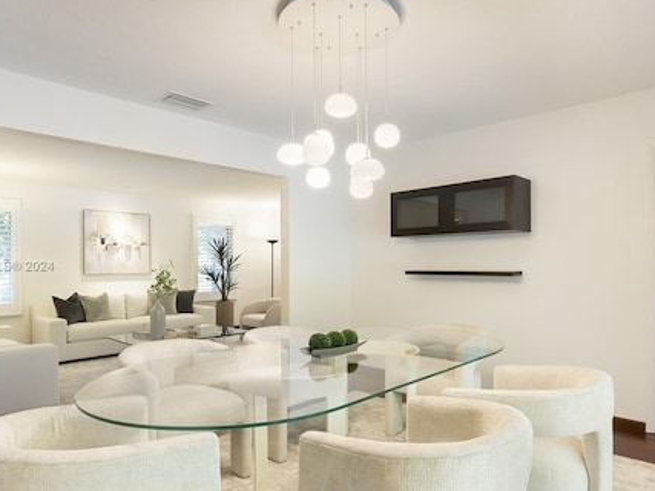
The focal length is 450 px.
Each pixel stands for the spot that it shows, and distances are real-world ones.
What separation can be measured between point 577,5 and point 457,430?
2039 millimetres

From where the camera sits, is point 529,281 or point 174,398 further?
point 529,281

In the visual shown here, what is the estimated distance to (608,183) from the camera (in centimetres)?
340

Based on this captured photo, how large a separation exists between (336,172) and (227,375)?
3292 mm

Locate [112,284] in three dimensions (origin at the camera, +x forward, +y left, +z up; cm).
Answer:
(710, 330, -62)

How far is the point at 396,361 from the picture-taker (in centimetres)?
235

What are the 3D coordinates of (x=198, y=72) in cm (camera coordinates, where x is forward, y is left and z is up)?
(301, 82, 111)

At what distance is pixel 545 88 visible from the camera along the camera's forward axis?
127 inches

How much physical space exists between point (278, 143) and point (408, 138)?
4.29 ft

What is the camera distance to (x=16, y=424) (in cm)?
151

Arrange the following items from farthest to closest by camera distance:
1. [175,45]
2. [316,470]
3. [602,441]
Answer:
[175,45] → [602,441] → [316,470]

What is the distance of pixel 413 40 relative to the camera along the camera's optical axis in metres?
2.53

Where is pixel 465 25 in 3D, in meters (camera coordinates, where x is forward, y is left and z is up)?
(2.36, -0.72, 1.13)

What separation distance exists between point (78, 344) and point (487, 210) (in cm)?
526

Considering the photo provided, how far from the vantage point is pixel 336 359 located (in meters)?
2.36

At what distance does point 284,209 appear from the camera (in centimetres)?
467

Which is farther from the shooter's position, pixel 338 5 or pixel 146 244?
pixel 146 244

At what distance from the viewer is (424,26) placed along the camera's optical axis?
7.82 feet

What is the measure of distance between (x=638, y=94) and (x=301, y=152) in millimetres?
2664

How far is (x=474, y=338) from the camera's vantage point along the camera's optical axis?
9.50ft

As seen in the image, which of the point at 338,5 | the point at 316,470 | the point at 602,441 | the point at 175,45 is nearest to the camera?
the point at 316,470

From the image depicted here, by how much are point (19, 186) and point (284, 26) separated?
5608mm

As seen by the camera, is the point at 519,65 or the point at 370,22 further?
the point at 519,65
